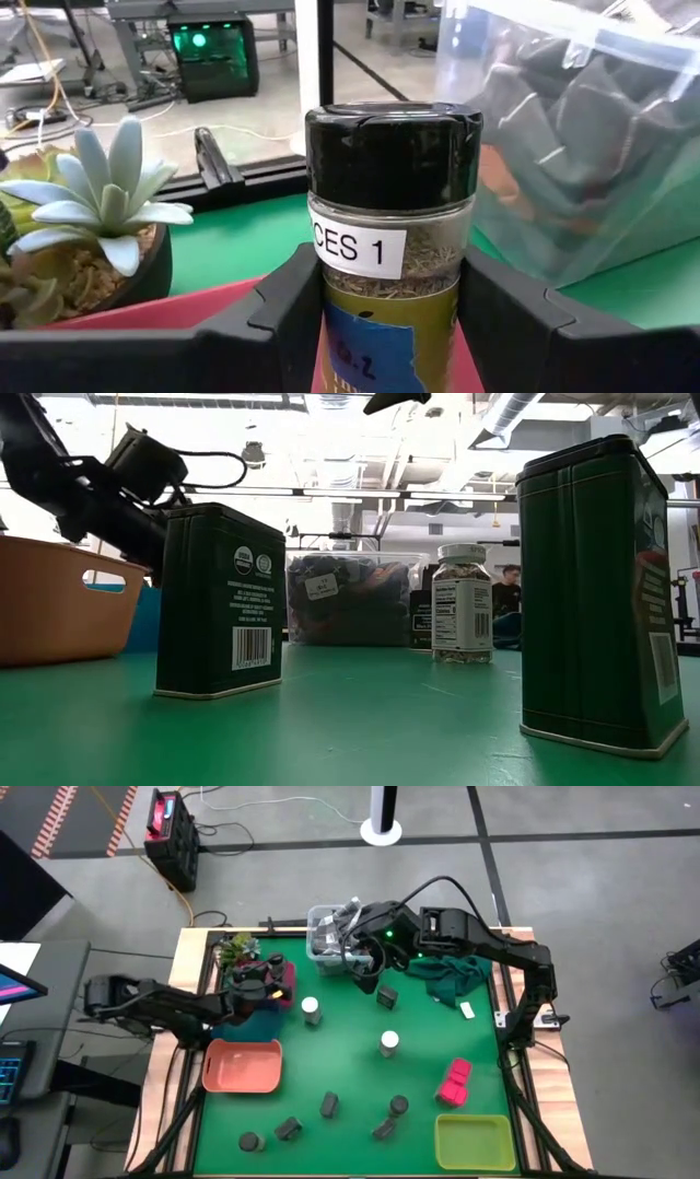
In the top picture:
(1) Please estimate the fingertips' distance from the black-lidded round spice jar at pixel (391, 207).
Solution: Approximately 4.0 cm.
